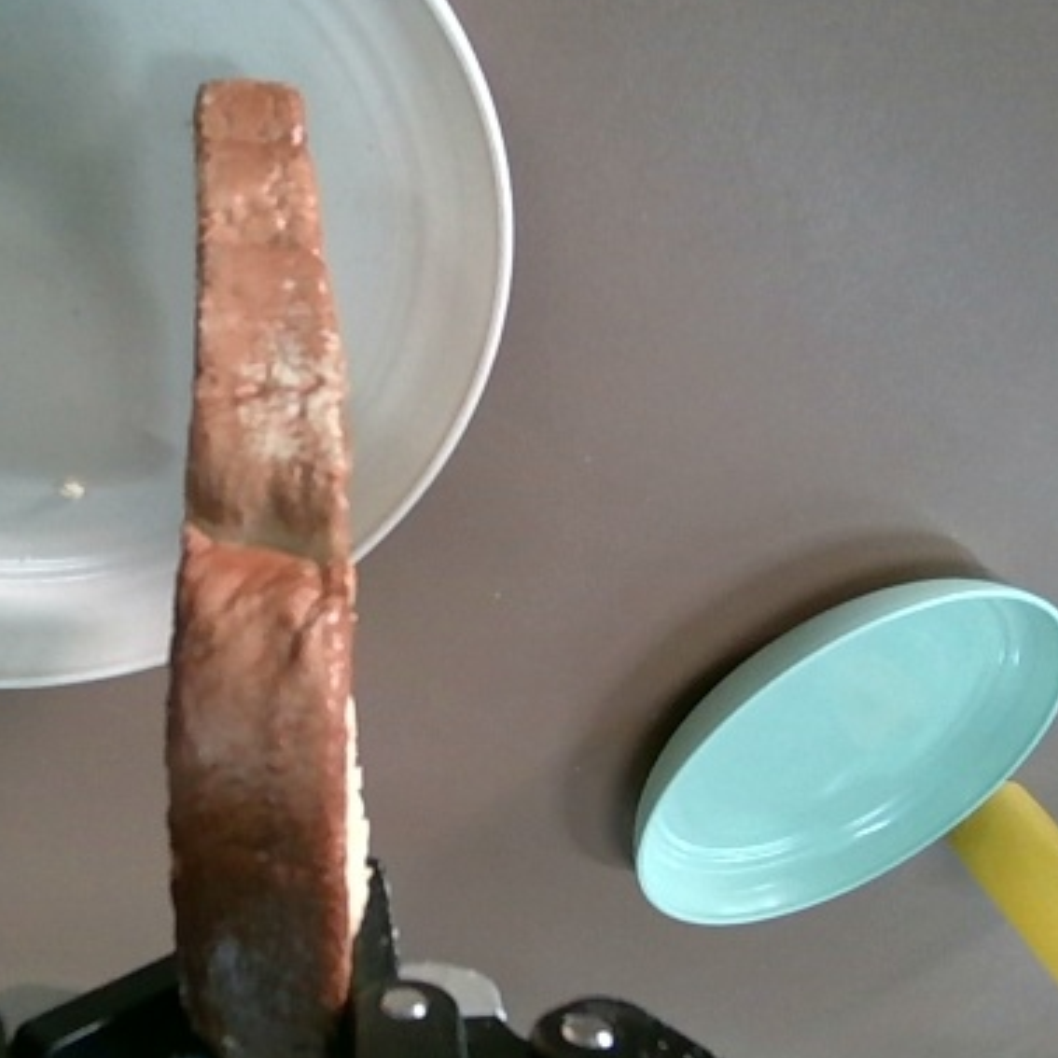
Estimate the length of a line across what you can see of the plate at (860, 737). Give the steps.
Physical size ≈ 19.1 cm
Edge pixels: (639, 878), (1057, 612)
Size in pixels = sqrt((1057 - 639)^2 + (878 - 612)^2) = 495 px
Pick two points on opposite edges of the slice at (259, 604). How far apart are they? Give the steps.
Physical size ≈ 1.7 cm
Edge pixels: (177, 604), (351, 604)
Size in pixels = 351 - 177 = 174 px
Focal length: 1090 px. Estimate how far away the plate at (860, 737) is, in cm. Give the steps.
Distance = focal length * physical size / size in pixels = 1090 * 19.1 / 495 = 42.1 cm
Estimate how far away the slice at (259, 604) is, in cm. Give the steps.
Distance = focal length * physical size / size in pixels = 1090 * 1.7 / 174 = 10.6 cm
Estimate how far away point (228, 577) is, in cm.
10.6
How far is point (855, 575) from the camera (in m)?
0.398
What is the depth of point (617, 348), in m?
0.297
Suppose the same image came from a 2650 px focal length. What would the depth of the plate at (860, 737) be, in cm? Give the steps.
Distance = focal length * physical size / size in pixels = 2650 * 19.1 / 495 = 102.3 cm
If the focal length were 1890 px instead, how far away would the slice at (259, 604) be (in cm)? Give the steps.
Distance = focal length * physical size / size in pixels = 1890 * 1.7 / 174 = 18.5 cm
